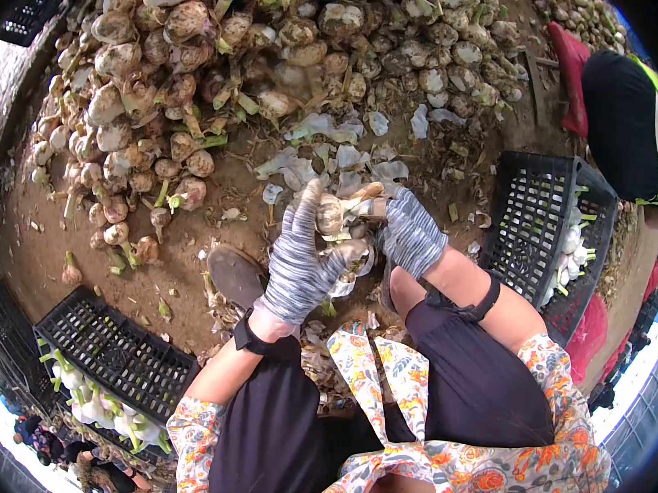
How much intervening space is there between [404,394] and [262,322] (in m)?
0.17

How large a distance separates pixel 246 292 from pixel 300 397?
0.23m

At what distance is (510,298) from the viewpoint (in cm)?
25.3

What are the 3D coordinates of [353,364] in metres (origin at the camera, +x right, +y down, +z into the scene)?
(0.029, 0.132, 0.262)

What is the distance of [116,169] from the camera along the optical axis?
0.944 ft

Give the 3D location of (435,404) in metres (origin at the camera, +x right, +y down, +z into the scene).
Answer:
(0.125, 0.180, 0.229)

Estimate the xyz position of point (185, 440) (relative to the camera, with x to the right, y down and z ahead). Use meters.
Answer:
(-0.171, 0.239, 0.201)

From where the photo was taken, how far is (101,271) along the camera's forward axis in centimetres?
44.2

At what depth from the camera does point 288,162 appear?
0.42m

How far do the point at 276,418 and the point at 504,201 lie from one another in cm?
59.9

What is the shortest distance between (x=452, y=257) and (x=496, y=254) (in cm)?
37.2

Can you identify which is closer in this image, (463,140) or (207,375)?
(207,375)

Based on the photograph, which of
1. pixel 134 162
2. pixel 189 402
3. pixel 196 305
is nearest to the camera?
pixel 189 402

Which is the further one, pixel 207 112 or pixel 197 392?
pixel 207 112

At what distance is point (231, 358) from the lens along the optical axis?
0.27 metres

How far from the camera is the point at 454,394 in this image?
0.21 m

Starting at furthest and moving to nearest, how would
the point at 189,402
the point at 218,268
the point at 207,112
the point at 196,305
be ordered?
the point at 196,305, the point at 218,268, the point at 207,112, the point at 189,402

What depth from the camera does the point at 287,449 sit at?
0.602 ft

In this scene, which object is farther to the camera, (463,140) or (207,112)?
(463,140)

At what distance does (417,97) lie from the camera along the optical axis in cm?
40.5

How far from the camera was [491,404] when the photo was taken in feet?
0.57

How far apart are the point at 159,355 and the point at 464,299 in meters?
0.64

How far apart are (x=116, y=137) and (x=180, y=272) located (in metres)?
0.32
